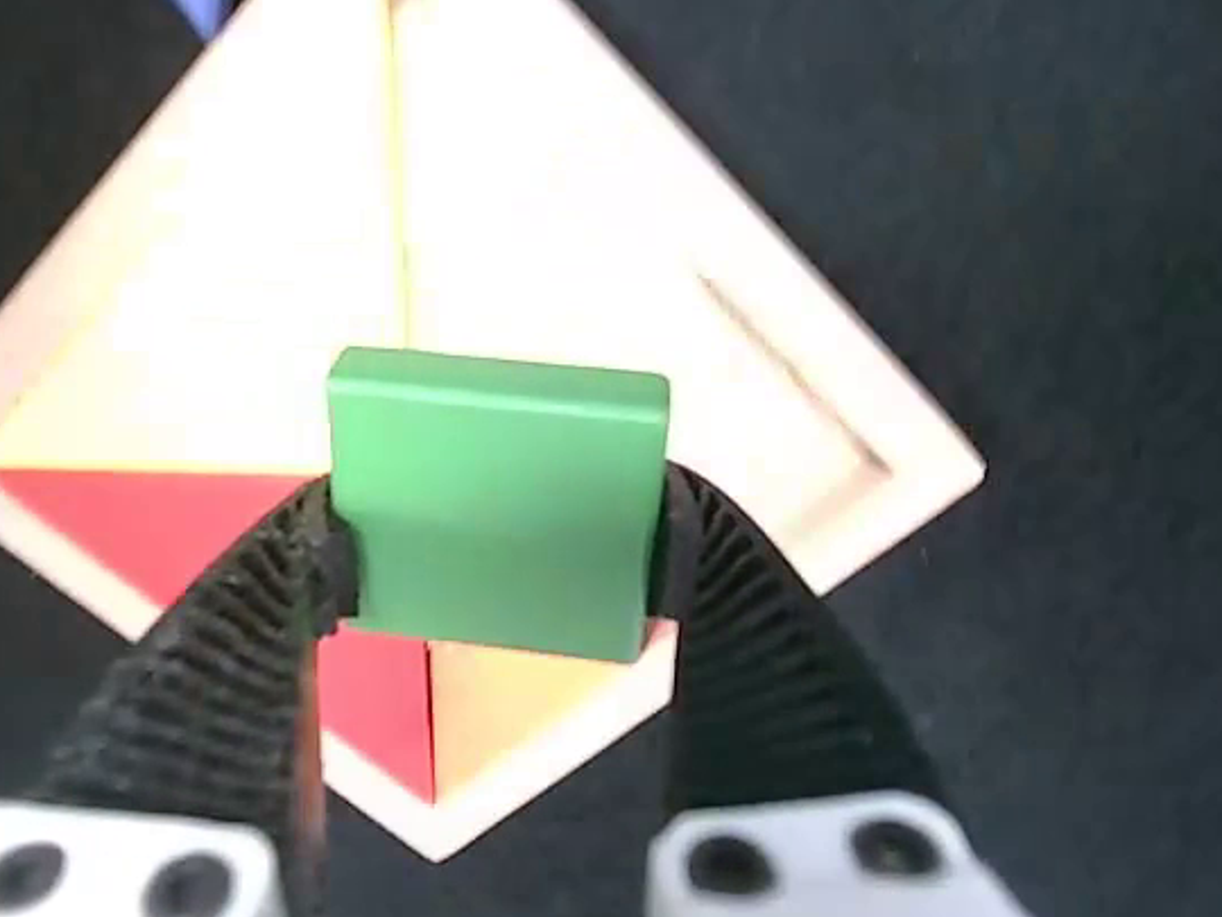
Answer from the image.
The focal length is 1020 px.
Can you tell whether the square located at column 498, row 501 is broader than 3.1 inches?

No

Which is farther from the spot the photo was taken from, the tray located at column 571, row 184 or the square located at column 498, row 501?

The tray

